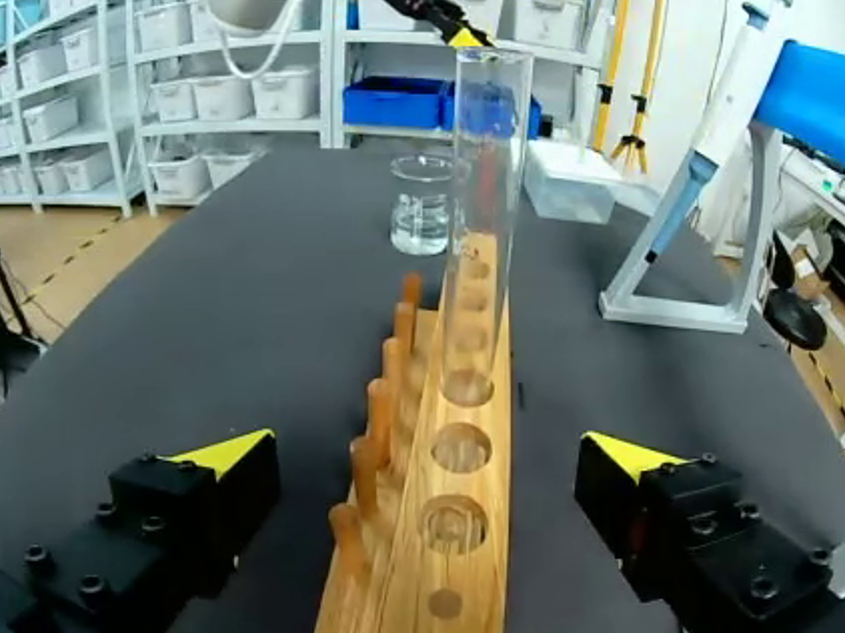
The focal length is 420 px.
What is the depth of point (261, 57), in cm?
201.6
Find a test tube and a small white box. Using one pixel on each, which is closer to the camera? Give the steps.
Test tube: at (491, 97), depth ≈ 9.8 cm
Small white box: at (287, 91), depth ≈ 167.9 cm
Depths: 9.8 < 167.9
Answer: test tube
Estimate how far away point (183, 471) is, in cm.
6.5
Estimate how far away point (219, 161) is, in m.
1.921
